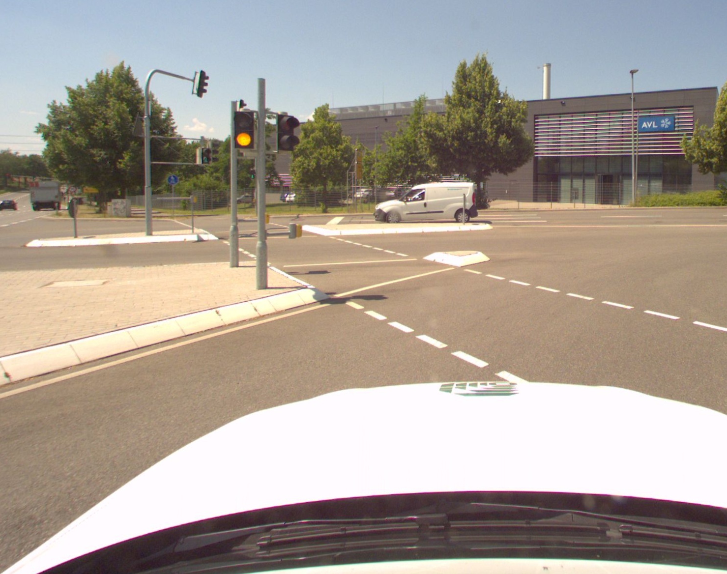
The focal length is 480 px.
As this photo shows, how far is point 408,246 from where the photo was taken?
14.2 metres

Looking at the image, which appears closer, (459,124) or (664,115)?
(459,124)

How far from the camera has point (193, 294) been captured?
7.74 metres

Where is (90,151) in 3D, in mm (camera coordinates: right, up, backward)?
(-18568, 9683, -37568)

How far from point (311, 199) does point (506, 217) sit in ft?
87.7

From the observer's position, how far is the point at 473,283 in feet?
28.0

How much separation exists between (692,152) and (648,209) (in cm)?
455

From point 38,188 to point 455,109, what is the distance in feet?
189

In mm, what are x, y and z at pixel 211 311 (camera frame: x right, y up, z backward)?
(-1782, -251, -6617)

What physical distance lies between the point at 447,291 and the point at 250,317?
10.0 ft

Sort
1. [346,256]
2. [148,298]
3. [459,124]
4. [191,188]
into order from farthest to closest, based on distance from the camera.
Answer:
1. [191,188]
2. [459,124]
3. [346,256]
4. [148,298]

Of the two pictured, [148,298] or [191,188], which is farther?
[191,188]

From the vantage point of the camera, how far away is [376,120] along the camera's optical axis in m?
68.8

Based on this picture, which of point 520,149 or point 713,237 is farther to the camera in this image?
point 520,149

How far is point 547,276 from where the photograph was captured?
345 inches

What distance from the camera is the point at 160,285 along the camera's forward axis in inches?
339

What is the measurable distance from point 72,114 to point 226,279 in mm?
36235

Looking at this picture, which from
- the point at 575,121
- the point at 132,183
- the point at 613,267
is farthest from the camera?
the point at 575,121

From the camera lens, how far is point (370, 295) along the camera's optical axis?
7.98 meters

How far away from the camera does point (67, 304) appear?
741 cm

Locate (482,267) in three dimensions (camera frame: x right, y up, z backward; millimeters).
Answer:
(2624, 394, -10221)

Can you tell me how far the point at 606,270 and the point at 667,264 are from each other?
173 cm

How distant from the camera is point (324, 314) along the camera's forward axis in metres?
6.86
